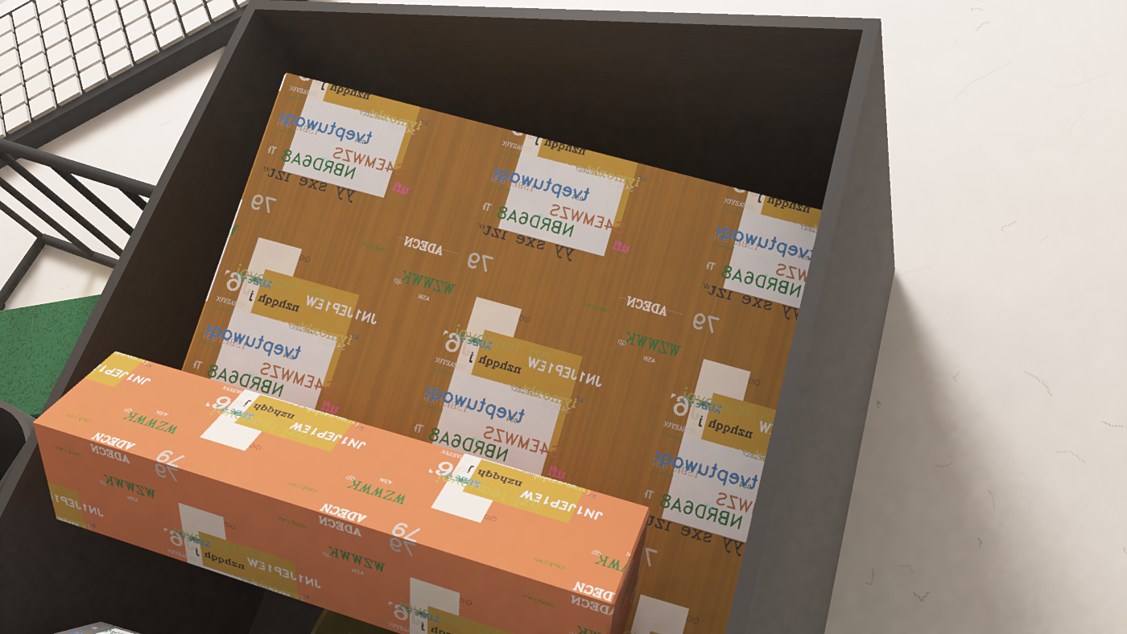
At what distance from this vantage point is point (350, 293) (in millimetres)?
385

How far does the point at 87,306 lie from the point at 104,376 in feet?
0.852

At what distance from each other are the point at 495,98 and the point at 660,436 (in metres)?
0.181

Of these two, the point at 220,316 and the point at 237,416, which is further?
the point at 220,316

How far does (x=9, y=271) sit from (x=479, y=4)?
0.330 meters

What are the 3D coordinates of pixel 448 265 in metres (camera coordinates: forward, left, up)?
(0.385, 0.039, 0.018)

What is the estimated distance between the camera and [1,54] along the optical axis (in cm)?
76.1

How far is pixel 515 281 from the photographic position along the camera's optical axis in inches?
15.06

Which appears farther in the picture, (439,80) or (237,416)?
(439,80)

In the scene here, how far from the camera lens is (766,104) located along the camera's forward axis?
427mm

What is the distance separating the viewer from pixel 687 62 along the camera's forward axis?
41.7 centimetres

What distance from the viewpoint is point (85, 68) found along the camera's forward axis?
2.391 feet

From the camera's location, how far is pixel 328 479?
0.334 m

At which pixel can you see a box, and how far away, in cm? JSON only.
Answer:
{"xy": [336, 508], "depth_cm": 32.4}

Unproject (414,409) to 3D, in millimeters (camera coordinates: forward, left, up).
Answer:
(376, 50, -31)

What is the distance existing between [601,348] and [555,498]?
0.204ft

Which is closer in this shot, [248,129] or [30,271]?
[248,129]

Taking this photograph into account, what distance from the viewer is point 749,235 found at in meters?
0.382
